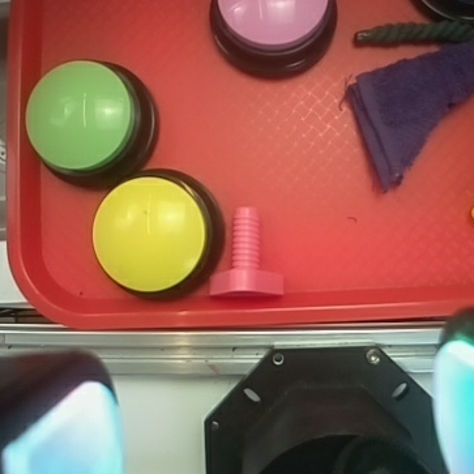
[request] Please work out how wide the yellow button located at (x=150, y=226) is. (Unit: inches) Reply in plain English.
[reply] The width of the yellow button located at (x=150, y=226) is 2.8 in.
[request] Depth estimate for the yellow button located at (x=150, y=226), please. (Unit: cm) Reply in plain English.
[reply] Measured from the camera, the yellow button located at (x=150, y=226) is 25.9 cm away.
